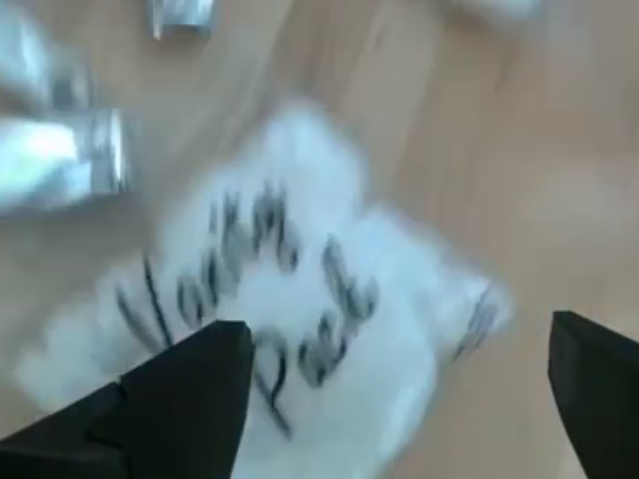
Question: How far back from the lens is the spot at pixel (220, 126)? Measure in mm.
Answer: 151 millimetres

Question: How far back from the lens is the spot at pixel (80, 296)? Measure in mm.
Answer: 135 millimetres

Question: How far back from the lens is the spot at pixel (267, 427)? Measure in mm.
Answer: 153 millimetres

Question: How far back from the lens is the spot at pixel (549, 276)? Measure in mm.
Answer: 201 millimetres

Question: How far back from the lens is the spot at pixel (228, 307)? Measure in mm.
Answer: 143 millimetres

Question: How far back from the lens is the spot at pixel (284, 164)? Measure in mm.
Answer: 149 millimetres

